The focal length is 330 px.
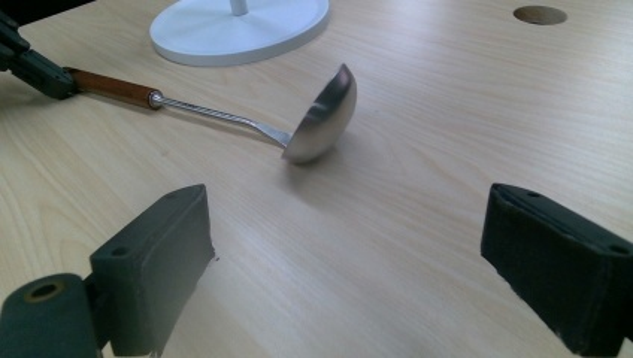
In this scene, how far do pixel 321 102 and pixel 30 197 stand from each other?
0.681 feet

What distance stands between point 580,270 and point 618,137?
0.21 meters

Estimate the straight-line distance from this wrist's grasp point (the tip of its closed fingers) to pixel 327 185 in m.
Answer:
0.09

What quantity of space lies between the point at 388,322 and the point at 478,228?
0.238ft

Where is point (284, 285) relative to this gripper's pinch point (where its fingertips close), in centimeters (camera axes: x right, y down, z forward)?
(-2.5, 4.7, 5.0)

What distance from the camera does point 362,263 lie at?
0.17 m

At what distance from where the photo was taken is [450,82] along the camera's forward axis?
267mm

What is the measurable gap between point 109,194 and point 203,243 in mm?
163

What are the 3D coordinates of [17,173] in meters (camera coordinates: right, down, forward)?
(-0.219, -0.004, 0.236)

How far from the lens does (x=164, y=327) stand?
70mm

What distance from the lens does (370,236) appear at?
17.7 centimetres

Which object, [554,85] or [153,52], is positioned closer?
[554,85]

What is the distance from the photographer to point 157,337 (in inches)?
2.61

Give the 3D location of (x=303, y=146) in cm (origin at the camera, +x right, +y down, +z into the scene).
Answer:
(-0.7, -1.9, 19.3)

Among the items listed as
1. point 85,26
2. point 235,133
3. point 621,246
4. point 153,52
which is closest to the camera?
point 621,246

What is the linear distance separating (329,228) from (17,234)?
19.0cm

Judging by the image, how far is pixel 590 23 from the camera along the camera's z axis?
31.5 centimetres

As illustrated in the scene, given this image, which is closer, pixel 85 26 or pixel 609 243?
pixel 609 243

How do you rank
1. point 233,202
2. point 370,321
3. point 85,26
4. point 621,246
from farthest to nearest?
point 85,26 → point 233,202 → point 370,321 → point 621,246

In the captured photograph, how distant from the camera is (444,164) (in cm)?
20.7

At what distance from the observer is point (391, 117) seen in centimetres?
24.4

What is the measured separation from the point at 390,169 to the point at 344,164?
0.098 ft

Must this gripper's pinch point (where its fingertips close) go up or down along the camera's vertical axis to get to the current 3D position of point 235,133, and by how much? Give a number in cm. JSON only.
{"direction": "up", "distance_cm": 4.1}

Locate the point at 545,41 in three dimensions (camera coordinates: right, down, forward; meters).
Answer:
(0.214, -0.128, 0.300)

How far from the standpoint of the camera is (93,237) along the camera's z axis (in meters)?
0.19

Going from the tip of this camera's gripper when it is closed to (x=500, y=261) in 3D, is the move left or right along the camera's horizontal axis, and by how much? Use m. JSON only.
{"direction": "right", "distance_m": 0.042}
